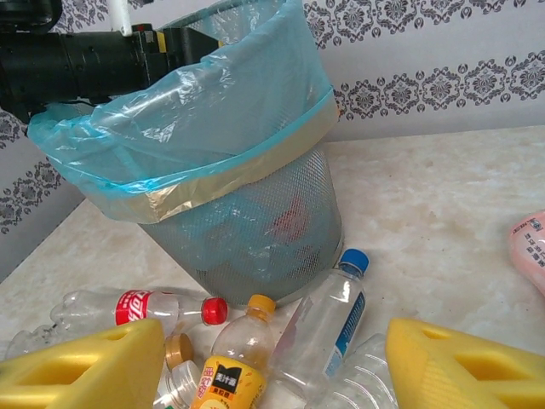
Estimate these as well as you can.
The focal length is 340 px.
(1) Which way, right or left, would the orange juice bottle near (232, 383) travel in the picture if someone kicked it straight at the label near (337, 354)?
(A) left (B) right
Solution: (B)
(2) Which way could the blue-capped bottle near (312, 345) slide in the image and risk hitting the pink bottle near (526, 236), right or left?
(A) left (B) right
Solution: (B)
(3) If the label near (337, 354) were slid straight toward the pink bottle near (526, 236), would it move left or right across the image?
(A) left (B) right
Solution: (B)
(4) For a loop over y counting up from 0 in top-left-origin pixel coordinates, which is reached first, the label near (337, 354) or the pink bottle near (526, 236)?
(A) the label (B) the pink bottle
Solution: (B)
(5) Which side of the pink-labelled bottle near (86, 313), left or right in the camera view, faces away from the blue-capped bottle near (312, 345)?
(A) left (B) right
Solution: (A)
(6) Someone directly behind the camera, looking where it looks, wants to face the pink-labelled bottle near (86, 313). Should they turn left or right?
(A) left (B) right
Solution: (A)
